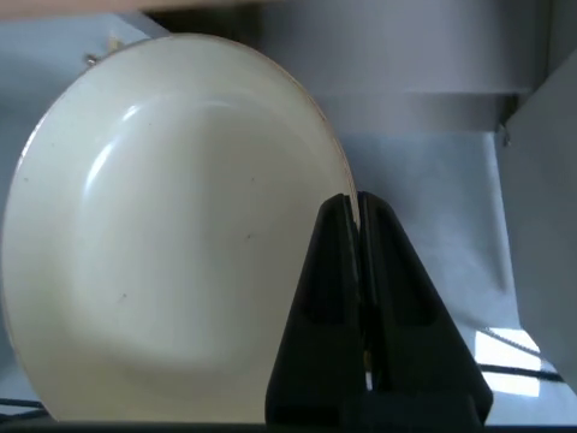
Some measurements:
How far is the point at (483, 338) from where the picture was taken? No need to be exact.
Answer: about 905 mm
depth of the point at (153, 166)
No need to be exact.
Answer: about 195 mm
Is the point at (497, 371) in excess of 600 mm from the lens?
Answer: yes
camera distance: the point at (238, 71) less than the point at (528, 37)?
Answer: yes
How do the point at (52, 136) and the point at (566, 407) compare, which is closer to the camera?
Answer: the point at (52, 136)
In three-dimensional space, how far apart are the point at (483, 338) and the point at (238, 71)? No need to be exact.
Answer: about 953 mm
